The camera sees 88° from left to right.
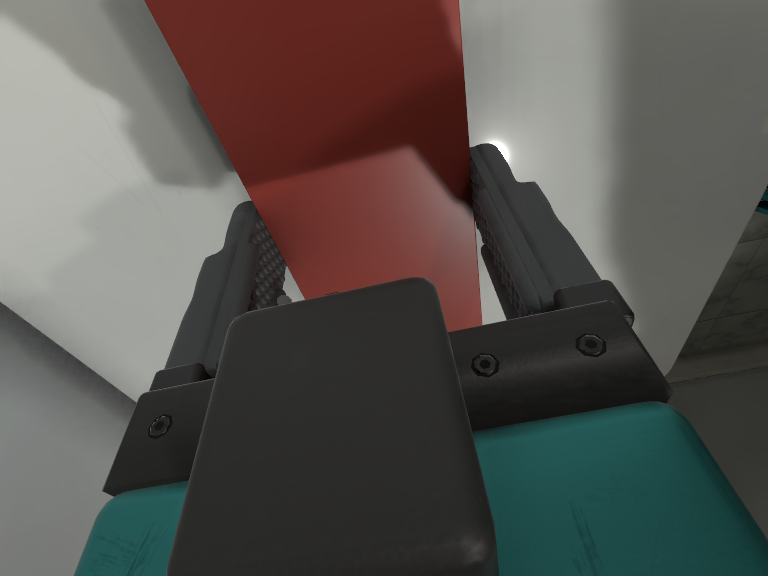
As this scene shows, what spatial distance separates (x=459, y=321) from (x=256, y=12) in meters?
0.145

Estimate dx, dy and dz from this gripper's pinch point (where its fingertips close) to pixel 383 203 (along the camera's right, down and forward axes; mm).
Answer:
(6, 2, -10)

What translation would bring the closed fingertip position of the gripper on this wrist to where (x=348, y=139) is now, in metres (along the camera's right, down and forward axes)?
(-0.006, -0.015, -0.028)

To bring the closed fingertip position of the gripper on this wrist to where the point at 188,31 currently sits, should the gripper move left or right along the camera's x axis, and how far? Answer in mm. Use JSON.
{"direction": "left", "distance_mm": 45}

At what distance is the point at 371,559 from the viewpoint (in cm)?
3.4

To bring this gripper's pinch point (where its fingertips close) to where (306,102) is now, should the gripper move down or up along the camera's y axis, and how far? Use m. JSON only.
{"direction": "up", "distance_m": 0.023}

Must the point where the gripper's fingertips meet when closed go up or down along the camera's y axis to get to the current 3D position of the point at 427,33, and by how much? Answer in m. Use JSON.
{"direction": "up", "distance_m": 0.037}

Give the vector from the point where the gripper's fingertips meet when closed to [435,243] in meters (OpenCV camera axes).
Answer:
(0.026, 0.014, 0.005)

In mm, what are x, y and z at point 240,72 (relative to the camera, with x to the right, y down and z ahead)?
(-40, -60, 111)

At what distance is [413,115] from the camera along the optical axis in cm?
12.3

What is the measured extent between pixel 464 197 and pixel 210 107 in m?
0.087

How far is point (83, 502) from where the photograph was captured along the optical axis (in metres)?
0.263

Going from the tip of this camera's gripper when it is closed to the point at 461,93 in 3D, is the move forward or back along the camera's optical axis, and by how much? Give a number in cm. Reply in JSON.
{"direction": "back", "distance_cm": 3.5}

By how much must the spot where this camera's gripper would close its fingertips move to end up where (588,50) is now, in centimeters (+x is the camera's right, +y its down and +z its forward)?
(8.6, -6.1, 0.2)

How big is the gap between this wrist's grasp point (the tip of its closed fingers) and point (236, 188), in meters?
0.072

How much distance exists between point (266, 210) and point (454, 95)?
0.241ft

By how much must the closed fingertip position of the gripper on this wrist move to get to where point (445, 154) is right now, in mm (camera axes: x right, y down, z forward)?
(26, -12, -22)

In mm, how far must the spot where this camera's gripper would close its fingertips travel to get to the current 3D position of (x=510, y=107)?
76

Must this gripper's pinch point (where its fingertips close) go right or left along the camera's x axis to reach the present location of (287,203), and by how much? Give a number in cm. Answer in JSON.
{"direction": "left", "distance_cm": 2.8}

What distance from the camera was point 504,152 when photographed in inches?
7.28
